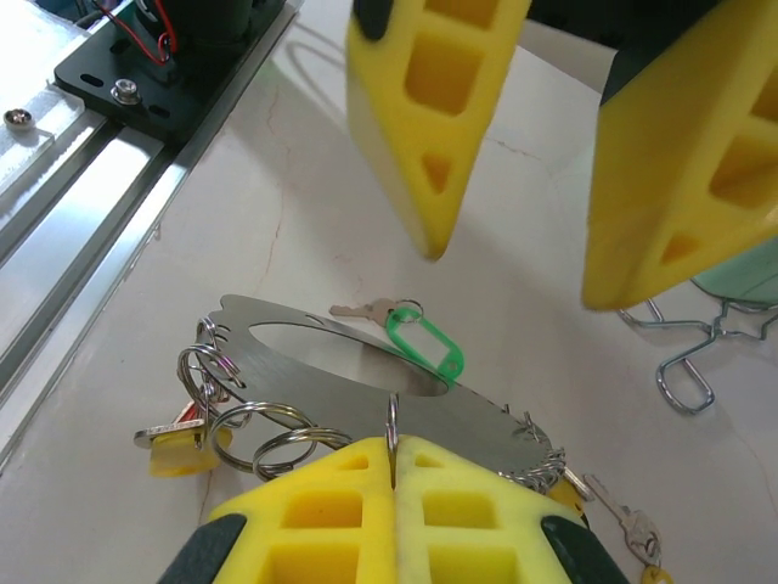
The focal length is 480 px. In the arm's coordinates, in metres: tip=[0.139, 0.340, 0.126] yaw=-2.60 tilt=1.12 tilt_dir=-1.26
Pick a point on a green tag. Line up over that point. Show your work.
Green tag: pixel (450, 368)
Going straight down, the gripper lands at: (261, 534)
Error right in the image ≈ 0.088 m
Error up in the image ≈ 0.087 m
Image right, in the arm's axes = (cos(yaw), sin(yaw)) = (cos(-2.60), sin(-2.60)) = (-0.857, -0.516)
Image up, in the arm's axes = (-sin(yaw), cos(yaw)) = (0.516, -0.857)
Move = error right × image right + error up × image up = 0.088 × (-0.857, -0.516) + 0.087 × (0.516, -0.857) = (-0.031, -0.120) m
Goal = tip + move = (0.139, 0.340) + (-0.031, -0.120) = (0.108, 0.220) m
Length of the move = √((-0.031)² + (-0.120)²) = 0.124 m
Lined up before moving (within 0.02 m)? 0.124 ≥ 0.02, so no
